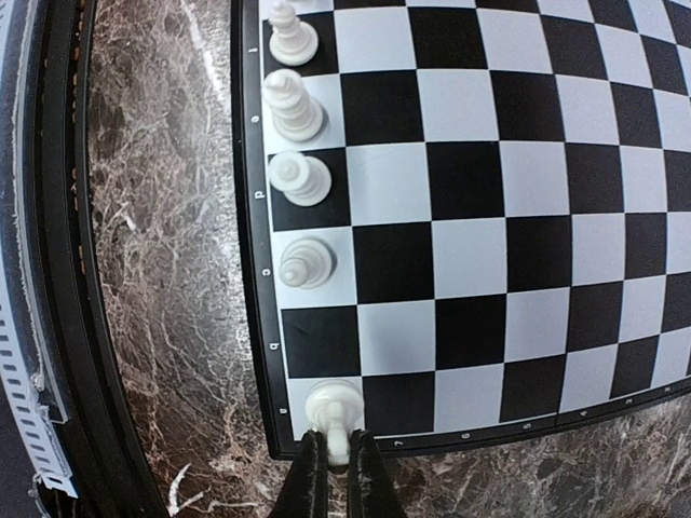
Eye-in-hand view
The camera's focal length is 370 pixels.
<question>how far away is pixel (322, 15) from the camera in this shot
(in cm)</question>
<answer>Depth: 13.5cm.</answer>
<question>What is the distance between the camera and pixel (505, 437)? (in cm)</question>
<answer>I'd say 15.1cm.</answer>
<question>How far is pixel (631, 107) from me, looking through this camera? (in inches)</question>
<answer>Approximately 5.0in.</answer>
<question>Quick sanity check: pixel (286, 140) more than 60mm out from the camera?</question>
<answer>Yes.</answer>
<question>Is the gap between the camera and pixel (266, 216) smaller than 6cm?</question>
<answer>No.</answer>
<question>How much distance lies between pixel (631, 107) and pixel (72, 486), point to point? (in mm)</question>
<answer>Just about 426mm.</answer>
